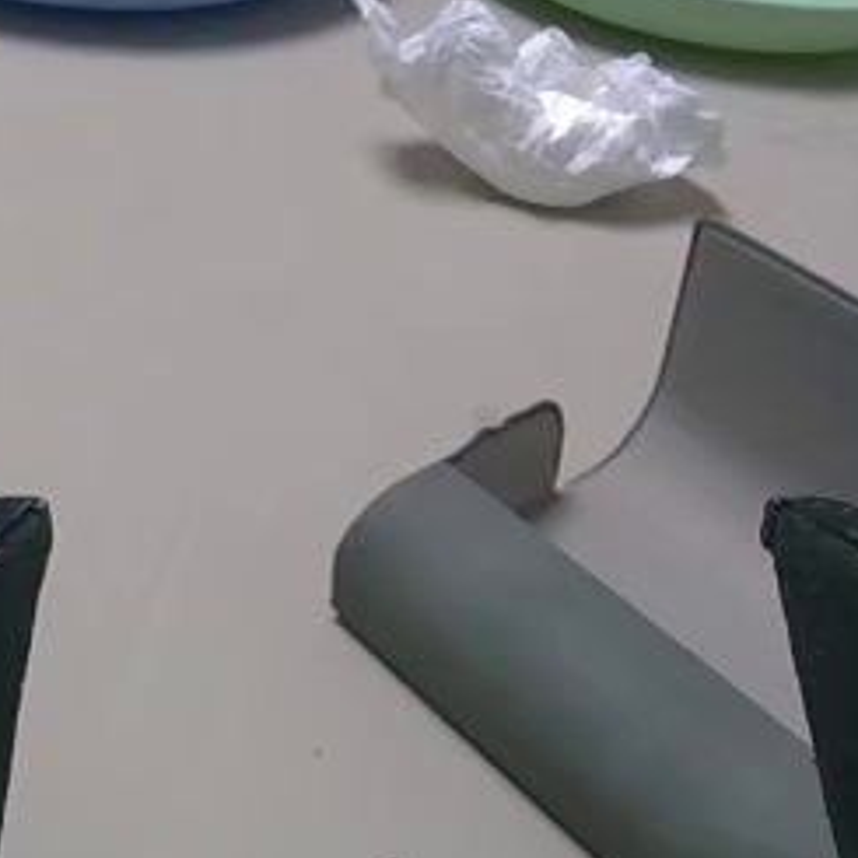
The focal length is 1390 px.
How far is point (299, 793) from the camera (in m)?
0.202
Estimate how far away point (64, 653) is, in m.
0.217
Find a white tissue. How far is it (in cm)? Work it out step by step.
Pixel: (558, 131)
Edges: (376, 60), (696, 165)
Size in pixels = sqrt((696 - 376)**2 + (165 - 60)**2) = 337 px
Real size ~ 8.4 cm
Depth = focal length * real size / size in pixels = 1390 * 8.4 / 337 = 34.6 cm
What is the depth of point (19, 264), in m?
0.301
